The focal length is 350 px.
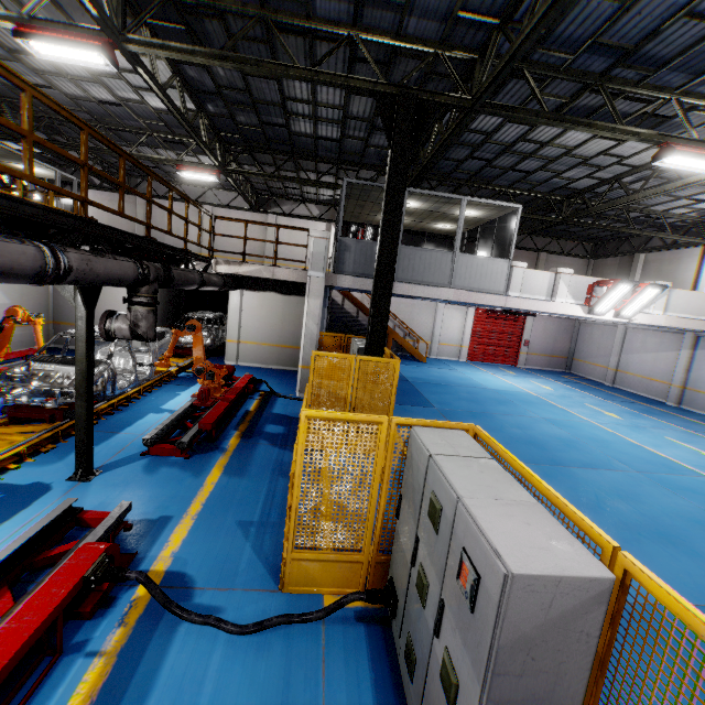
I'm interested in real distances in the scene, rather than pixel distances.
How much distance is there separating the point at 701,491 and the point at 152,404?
13.8m

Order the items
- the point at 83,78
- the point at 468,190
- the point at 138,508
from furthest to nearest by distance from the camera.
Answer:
the point at 468,190, the point at 83,78, the point at 138,508

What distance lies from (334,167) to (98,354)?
12.2 metres

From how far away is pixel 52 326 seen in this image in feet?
47.7

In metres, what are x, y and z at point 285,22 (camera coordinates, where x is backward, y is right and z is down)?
(-7.41, -1.40, -6.94)

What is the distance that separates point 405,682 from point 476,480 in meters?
2.13

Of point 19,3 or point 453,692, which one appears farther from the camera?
point 19,3

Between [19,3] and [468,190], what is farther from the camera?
[468,190]

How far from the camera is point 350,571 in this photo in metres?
4.20

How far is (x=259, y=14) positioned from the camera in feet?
23.9

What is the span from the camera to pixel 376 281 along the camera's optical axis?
8250 millimetres

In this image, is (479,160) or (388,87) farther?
(479,160)

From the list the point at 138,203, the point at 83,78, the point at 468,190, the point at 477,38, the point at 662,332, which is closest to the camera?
the point at 477,38

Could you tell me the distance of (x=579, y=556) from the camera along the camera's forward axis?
203 centimetres

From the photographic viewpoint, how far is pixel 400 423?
3.92 metres

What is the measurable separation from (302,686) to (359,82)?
1000 centimetres

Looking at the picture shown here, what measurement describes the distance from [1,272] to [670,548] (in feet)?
32.7

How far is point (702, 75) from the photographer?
7.63 m

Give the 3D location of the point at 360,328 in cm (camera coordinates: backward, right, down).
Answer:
(-2395, 56, -161)

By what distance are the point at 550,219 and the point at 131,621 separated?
749 inches

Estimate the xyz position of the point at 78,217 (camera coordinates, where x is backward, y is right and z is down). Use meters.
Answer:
(-5.06, -3.93, -1.94)

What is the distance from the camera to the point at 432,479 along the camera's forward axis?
10.00ft

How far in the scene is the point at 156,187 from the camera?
21484mm
